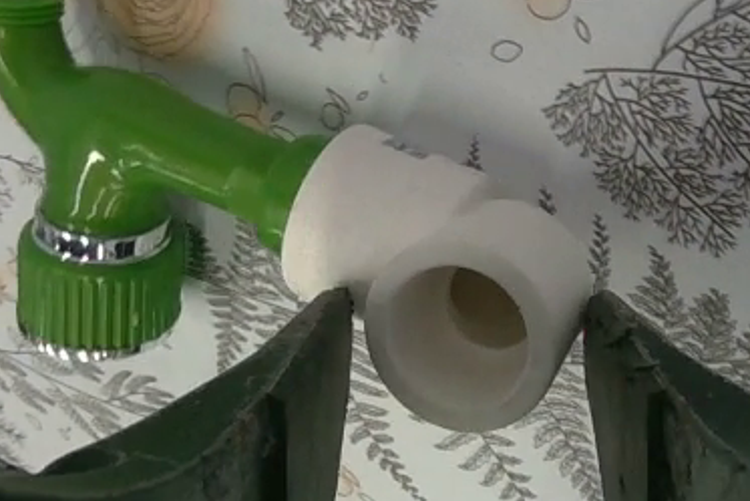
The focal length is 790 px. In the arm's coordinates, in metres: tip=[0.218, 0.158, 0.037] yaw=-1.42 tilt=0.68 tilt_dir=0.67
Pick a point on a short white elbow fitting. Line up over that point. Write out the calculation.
Short white elbow fitting: pixel (443, 274)
Going straight down, the gripper lands at: (472, 306)
Gap right in the picture ≈ -0.005 m
Gap up in the picture ≈ 0.007 m
Picture right, in the arm's axes = (cos(yaw), sin(yaw)) = (cos(-1.42), sin(-1.42)) = (0.150, -0.989)
Picture up, in the arm's axes = (-sin(yaw), cos(yaw)) = (0.989, 0.150)
Move = gap right × picture right + gap up × picture up = -0.005 × (0.150, -0.989) + 0.007 × (0.989, 0.150) = (0.006, 0.006) m
Goal = tip + move = (0.218, 0.158) + (0.006, 0.006) = (0.224, 0.164) m
Distance to move = √(0.006² + 0.006²) = 0.008 m
Lined up already (within 0.02 m)? 0.008 < 0.02, so yes
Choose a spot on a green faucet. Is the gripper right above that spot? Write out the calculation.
Green faucet: pixel (121, 165)
Going straight down, the gripper lands at: (472, 306)
Gap right in the picture ≈ -0.077 m
Gap up in the picture ≈ 0.023 m
Picture right, in the arm's axes = (cos(yaw), sin(yaw)) = (cos(-1.42), sin(-1.42)) = (0.150, -0.989)
Picture up, in the arm's axes = (-sin(yaw), cos(yaw)) = (0.989, 0.150)
Move = gap right × picture right + gap up × picture up = -0.077 × (0.150, -0.989) + 0.023 × (0.989, 0.150) = (0.011, 0.080) m
Goal = tip + move = (0.218, 0.158) + (0.011, 0.080) = (0.229, 0.238) m
Distance to move = √(0.011² + 0.080²) = 0.081 m
Lined up (within 0.02 m)? 0.081 ≥ 0.02, so no
